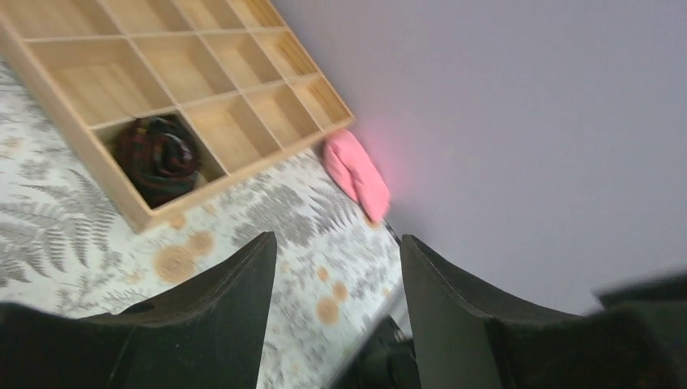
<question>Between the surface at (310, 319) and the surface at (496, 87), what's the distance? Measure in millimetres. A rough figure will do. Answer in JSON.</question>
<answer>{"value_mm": 466}</answer>
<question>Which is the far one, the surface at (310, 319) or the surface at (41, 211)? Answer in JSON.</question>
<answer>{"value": "surface at (310, 319)"}</answer>
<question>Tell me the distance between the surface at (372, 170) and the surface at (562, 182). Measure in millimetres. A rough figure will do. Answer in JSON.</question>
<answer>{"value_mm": 333}</answer>
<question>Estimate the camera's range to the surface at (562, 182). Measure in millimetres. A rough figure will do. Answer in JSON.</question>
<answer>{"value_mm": 571}</answer>
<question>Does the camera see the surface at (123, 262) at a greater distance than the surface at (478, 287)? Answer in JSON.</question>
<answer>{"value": true}</answer>
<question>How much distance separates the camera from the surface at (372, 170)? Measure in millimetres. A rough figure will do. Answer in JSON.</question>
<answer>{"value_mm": 700}</answer>
